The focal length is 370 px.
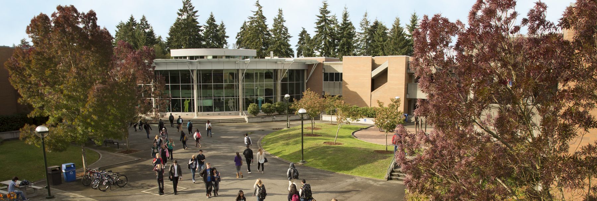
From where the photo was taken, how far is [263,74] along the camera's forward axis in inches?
1809

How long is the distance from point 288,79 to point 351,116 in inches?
822

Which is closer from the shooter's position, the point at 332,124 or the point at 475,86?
the point at 475,86

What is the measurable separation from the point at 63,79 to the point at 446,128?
62.6 ft

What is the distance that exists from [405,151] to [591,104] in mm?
3895

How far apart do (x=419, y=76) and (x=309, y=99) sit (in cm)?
2448

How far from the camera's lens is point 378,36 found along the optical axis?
260 feet

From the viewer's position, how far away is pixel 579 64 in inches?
256

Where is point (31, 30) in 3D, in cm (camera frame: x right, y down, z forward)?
(-1388, -364, 1900)

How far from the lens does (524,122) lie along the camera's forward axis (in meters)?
7.10

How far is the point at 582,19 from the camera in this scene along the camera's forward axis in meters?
6.51

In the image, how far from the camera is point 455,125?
770cm

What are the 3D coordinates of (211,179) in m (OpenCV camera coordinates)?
(-3.57, 3.23, 14.98)

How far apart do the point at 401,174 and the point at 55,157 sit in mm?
20587

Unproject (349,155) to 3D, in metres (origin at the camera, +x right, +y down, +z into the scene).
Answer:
(3.04, 3.27, 21.86)

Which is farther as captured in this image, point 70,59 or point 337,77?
point 337,77

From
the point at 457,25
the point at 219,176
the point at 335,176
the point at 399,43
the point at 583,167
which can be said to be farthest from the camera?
the point at 399,43

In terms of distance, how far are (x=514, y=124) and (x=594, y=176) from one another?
155cm

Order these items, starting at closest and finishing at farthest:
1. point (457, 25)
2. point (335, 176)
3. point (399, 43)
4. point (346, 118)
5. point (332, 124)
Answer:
point (457, 25) → point (335, 176) → point (346, 118) → point (332, 124) → point (399, 43)

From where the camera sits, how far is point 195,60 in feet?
137

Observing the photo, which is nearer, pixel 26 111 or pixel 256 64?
pixel 26 111

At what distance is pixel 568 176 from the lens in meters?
6.14

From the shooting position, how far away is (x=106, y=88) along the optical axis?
19.2 meters
